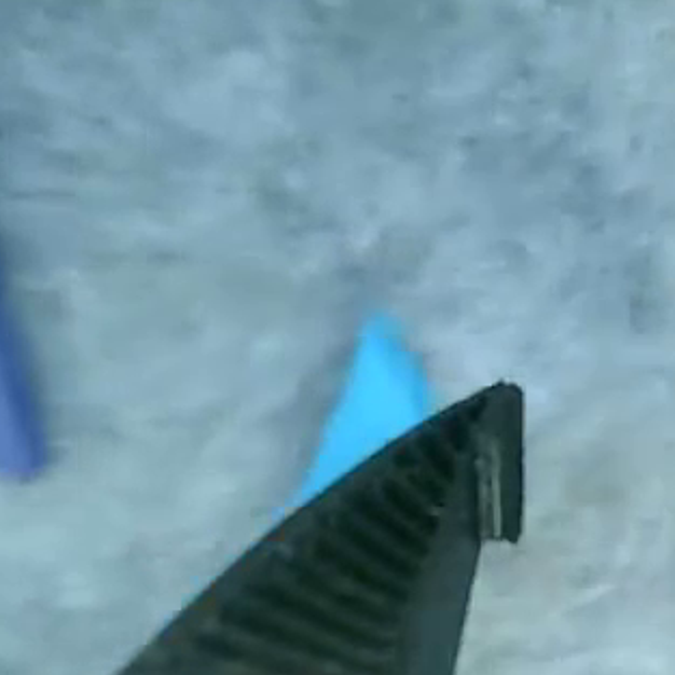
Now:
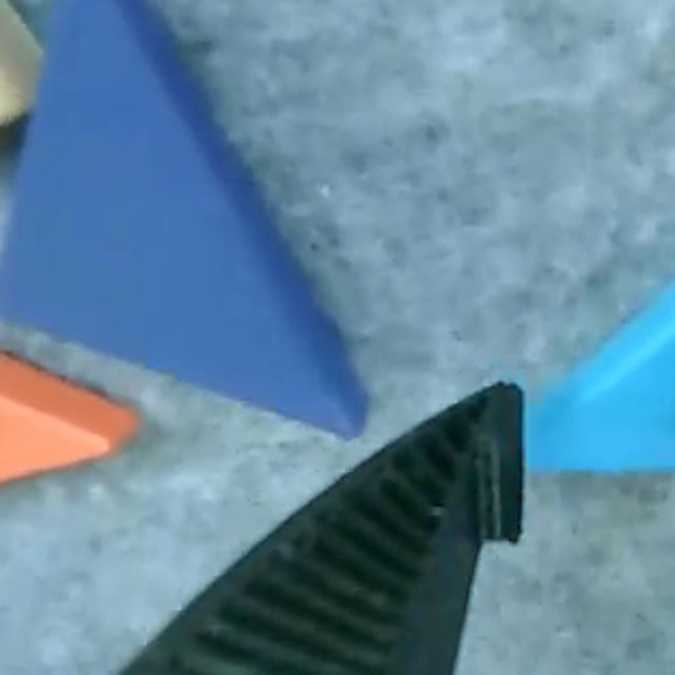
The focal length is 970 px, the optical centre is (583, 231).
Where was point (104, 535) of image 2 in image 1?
out of view
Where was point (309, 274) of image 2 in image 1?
[24, 338]
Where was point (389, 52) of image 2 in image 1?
[144, 186]
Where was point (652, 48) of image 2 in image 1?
[363, 251]
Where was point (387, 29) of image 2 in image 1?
[147, 167]
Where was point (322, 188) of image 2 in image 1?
[56, 273]
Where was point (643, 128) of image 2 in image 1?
[342, 309]
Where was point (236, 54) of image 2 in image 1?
[13, 147]
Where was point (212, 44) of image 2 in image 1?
out of view
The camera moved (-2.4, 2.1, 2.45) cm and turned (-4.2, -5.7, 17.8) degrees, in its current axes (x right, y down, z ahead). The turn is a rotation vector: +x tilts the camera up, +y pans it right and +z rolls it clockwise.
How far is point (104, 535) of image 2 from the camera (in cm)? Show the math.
In image 1: out of view, so can't triangulate
Depth ≈ 14.5 cm
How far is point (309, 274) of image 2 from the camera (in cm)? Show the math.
In image 1: (24, 338)
Lens distortion: small
Without the rotation = (24, 338) rotated by (4.2, 5.7, -17.8) degrees = (194, 406)
Disparity in y = 406 - 274 = 132 px
Pixels from centre = 406 - 231 = 175 px
Depth = (focal length * move down - pixels from centre * move ahead) / disparity = (970 * 2.1 - 175 * 2.45) / 132 = (2037 - 428.75) / 132 = 1608.25 / 132 = 12.2 cm
